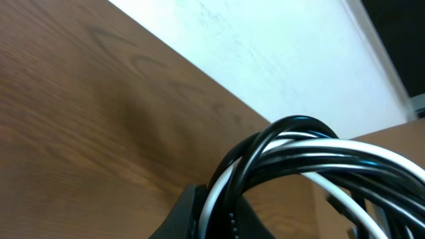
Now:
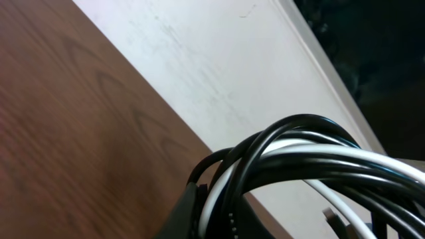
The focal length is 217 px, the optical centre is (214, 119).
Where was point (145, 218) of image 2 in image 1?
[134, 137]
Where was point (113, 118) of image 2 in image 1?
[64, 39]
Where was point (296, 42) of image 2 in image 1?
out of view
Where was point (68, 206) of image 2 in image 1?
[44, 140]
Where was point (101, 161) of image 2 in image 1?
[66, 90]
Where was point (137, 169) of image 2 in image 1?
[111, 92]
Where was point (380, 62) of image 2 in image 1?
out of view
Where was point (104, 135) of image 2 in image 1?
[59, 60]
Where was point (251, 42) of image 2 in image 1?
out of view
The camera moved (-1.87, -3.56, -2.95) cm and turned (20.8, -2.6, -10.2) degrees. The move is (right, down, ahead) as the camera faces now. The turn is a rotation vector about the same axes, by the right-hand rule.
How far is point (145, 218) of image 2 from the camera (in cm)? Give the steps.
In image 1: (134, 137)
Lens distortion: small
Without the rotation = (134, 137) rotated by (-20.8, 2.6, 10.2) degrees = (129, 206)
Parallax in x = 129 − 145 = -16 px
Pixels from centre = 129 − 214 = -85 px
Depth = (focal length × move right − pixels from centre × move ahead) / parallax = (217 × (-1.87) − (-85) × (-2.95)) / (-16) = (-405.79 − 250.75) / (-16) = -656.54 / (-16) = 41.0 cm
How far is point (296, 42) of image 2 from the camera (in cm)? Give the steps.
In image 1: out of view, so can't triangulate
Depth by eye ≈ 42.8 cm
